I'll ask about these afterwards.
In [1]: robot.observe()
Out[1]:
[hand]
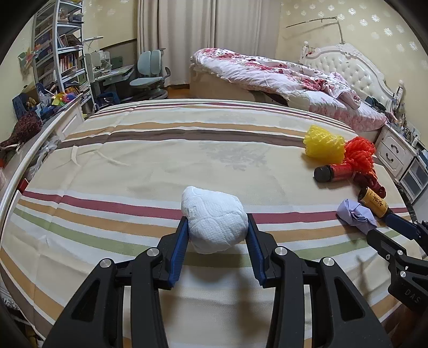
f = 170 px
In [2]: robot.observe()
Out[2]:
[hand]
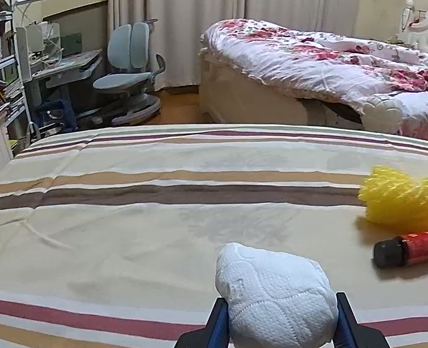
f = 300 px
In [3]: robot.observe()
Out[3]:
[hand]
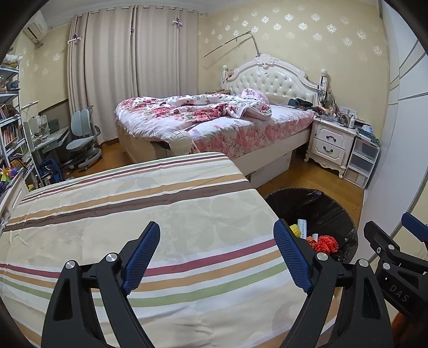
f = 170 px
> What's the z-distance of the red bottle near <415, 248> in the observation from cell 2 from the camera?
171 millimetres
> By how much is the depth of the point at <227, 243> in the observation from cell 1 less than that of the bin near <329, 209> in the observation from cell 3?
283 millimetres
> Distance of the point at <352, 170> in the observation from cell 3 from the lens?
1341 millimetres
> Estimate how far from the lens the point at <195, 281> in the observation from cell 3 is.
164 millimetres
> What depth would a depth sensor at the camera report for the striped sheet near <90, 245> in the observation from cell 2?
227 millimetres
